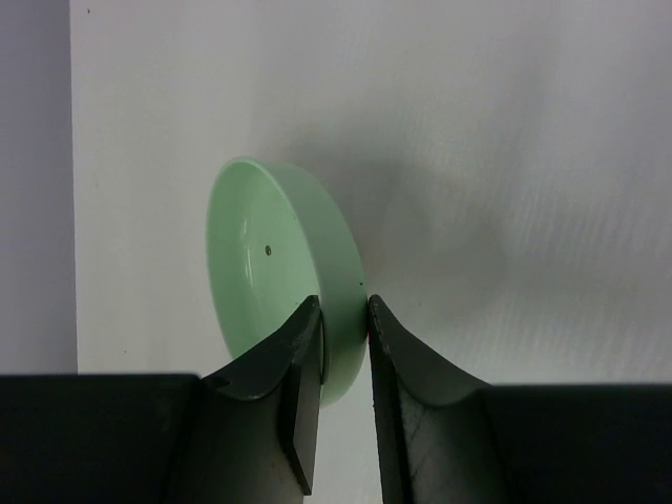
Depth of the spot at [11, 277] from the viewer?
Options: 0.613m | 0.286m | 0.195m | 0.418m
0.418m
What's the range from the camera to the spot at [622, 54]?
Options: 0.140m | 0.069m
0.140m
which is deeper the spot at [496, 80] or the spot at [426, 313]
Options: the spot at [496, 80] | the spot at [426, 313]
the spot at [426, 313]
